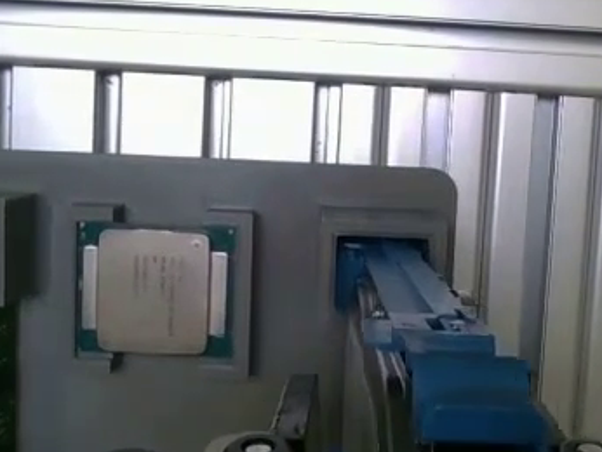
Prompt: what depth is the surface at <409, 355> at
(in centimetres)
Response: Estimated at 13.7 cm.

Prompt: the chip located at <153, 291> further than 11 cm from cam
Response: Yes.

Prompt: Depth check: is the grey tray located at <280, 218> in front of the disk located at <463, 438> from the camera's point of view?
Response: No.

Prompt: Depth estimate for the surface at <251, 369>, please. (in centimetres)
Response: About 25.0 cm.

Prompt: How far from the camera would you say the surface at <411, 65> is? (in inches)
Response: Its depth is about 9.7 in.

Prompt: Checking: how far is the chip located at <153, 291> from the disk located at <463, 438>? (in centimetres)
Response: Somewhere around 14.3 cm.

